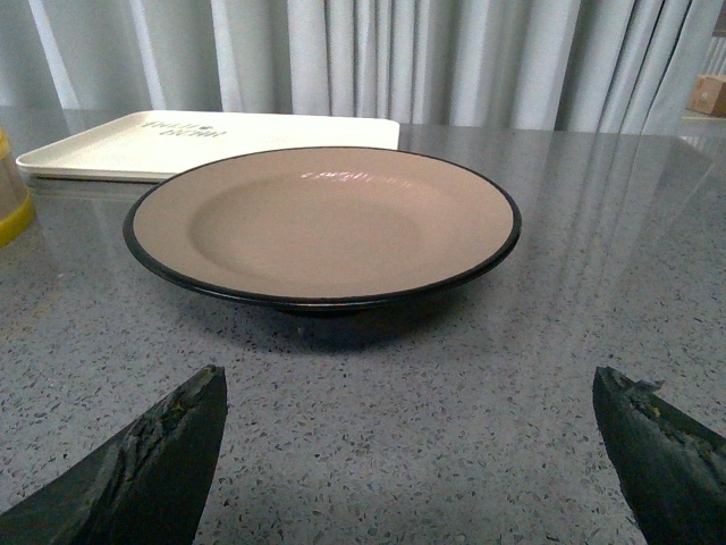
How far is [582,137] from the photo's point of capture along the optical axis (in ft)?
2.069

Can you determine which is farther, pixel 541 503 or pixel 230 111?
pixel 230 111

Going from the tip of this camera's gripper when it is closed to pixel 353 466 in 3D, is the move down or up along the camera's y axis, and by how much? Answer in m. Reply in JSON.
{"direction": "down", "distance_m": 0.048}

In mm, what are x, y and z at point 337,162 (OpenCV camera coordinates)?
(-20, -89, 350)

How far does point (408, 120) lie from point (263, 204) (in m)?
0.437

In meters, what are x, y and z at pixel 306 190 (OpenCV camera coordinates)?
(-0.043, -0.067, 0.344)

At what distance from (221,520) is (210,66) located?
0.711 m

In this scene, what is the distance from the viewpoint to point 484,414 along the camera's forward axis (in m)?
0.192

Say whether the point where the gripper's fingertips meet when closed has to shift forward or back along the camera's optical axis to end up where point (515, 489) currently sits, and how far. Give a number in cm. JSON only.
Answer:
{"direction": "forward", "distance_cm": 6.1}

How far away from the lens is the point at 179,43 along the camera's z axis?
678 millimetres

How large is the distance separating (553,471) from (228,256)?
0.658 ft

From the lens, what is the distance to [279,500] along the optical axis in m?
0.157

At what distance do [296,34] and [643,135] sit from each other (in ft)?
1.689

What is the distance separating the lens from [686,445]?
0.074 m

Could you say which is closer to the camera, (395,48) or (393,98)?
(395,48)

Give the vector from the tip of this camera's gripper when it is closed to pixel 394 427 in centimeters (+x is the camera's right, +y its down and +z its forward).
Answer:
(0.5, 3.9, 8.4)

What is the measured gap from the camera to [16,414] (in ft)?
0.617

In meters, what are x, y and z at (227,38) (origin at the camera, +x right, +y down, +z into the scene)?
(-0.192, -0.338, 0.631)

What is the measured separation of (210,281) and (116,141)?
1.606 feet

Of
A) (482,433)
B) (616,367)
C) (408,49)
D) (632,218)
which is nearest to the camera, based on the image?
(482,433)

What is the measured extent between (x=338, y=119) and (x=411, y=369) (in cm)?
53.1

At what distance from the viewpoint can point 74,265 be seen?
0.298m

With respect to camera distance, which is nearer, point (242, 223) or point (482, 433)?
point (482, 433)

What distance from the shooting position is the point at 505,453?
0.573 feet

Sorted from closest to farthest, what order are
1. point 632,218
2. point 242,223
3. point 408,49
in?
point 242,223
point 632,218
point 408,49

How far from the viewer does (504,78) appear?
674 millimetres

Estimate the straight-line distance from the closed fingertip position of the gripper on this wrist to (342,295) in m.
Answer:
0.088
